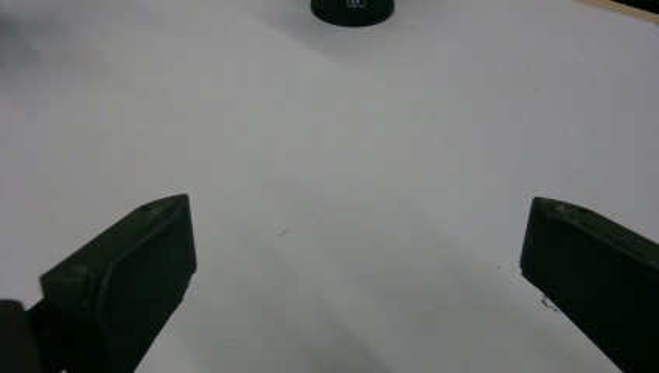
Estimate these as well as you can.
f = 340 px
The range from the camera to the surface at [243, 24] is 316 millimeters.
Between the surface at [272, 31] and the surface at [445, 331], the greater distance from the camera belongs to the surface at [272, 31].
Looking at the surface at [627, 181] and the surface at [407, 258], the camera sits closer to the surface at [407, 258].
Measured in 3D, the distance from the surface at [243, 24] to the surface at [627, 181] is 322 millimeters.
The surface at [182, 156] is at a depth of 214 millimeters.
